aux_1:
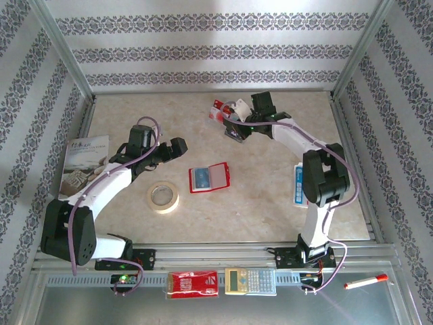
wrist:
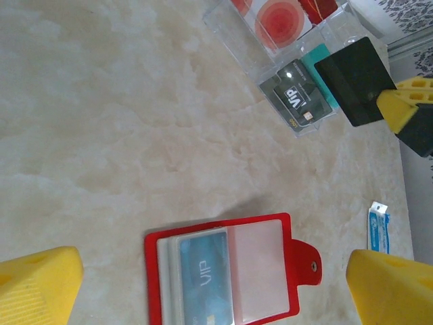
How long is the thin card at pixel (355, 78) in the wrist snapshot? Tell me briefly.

About 7.9 cm, I think.

